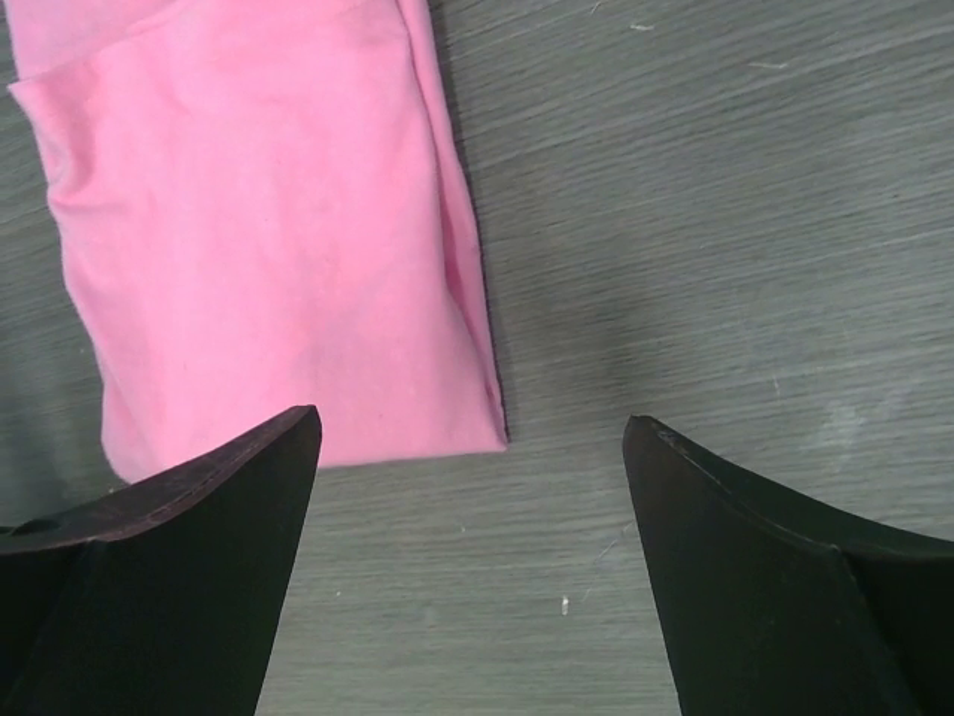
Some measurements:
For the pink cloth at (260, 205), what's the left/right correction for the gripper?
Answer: 9.5 cm left
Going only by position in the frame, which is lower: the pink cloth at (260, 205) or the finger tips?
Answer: the finger tips
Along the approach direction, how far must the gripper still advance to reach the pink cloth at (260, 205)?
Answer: 13.4 cm
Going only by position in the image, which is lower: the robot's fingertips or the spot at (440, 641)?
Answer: the spot at (440, 641)
